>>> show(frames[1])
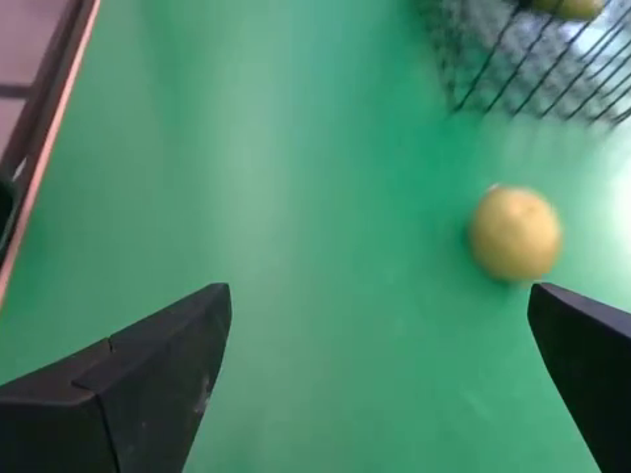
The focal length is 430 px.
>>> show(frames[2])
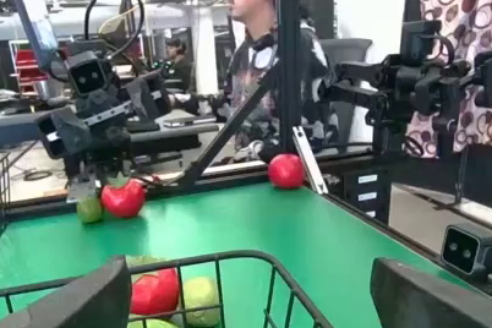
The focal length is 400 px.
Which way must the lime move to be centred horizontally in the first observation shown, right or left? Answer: left
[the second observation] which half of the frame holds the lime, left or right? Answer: left
